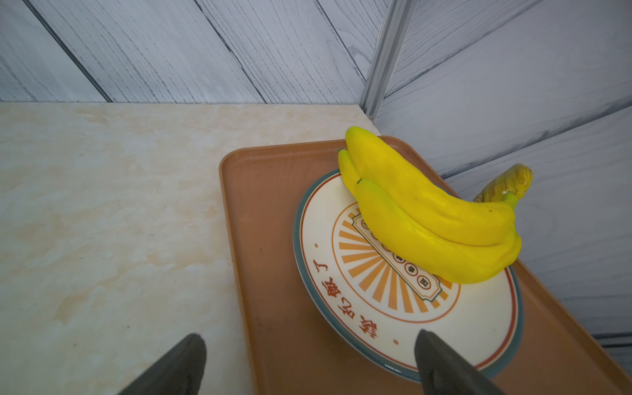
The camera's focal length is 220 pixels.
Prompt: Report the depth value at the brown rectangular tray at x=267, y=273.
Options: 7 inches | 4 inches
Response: 7 inches

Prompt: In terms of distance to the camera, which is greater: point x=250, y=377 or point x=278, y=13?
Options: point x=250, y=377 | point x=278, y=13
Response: point x=278, y=13

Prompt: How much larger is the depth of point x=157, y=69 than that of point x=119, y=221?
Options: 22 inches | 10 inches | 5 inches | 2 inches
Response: 5 inches

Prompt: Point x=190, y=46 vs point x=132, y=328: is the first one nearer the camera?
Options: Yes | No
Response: No

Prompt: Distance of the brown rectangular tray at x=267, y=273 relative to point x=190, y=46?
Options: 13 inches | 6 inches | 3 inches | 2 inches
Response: 13 inches

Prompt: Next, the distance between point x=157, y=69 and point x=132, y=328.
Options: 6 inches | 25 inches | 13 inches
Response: 13 inches

